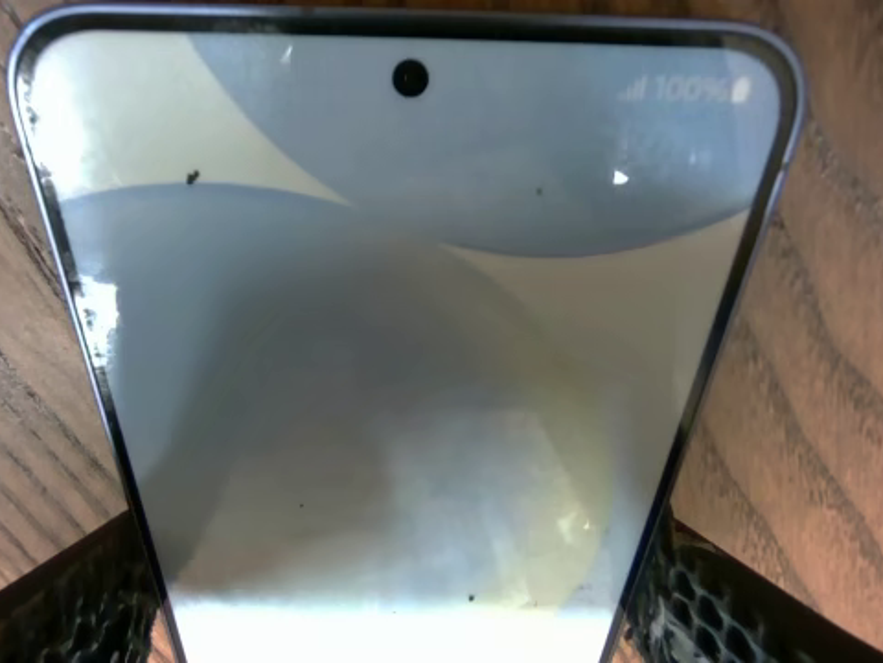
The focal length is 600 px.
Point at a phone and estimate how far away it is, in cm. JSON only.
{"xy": [403, 218], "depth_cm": 6.3}
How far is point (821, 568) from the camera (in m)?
0.109
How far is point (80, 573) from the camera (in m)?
0.072
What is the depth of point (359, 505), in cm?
8.4
